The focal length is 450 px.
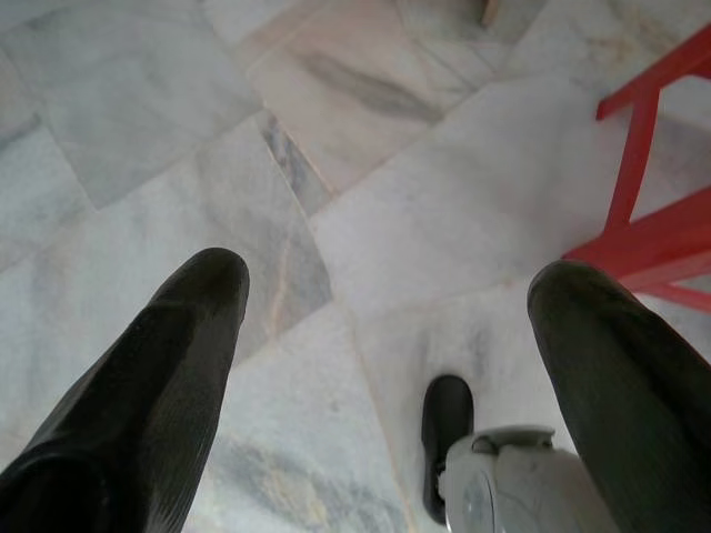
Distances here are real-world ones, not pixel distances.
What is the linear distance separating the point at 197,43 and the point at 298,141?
0.27 metres

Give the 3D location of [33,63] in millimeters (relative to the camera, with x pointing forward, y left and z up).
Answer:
(803, 574, 369)

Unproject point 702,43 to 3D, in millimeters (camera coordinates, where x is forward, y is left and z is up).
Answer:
(506, -401, 258)

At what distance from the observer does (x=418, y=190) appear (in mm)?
684

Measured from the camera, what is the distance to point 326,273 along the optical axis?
66.5cm

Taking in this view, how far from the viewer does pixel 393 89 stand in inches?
28.14

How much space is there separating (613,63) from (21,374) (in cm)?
104.1

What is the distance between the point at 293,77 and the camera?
72.3cm

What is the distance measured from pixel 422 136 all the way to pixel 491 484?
0.54 metres

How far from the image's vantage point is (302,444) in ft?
2.05

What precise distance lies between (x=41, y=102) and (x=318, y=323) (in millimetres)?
620

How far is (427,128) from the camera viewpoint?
2.304 ft

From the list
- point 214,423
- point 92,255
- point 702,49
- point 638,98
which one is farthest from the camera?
point 92,255

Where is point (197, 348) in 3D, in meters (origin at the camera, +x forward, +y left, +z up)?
(0.070, 0.025, -0.013)

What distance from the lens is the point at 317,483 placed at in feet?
2.02

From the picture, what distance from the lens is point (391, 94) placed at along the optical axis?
2.339 ft

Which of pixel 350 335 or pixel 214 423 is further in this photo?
pixel 350 335

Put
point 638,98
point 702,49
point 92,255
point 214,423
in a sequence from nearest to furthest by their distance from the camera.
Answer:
point 214,423 → point 702,49 → point 638,98 → point 92,255

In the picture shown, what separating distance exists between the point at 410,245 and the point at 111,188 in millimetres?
479

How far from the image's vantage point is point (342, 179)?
0.69 metres

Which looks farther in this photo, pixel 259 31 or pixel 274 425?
pixel 259 31

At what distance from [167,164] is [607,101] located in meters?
0.69
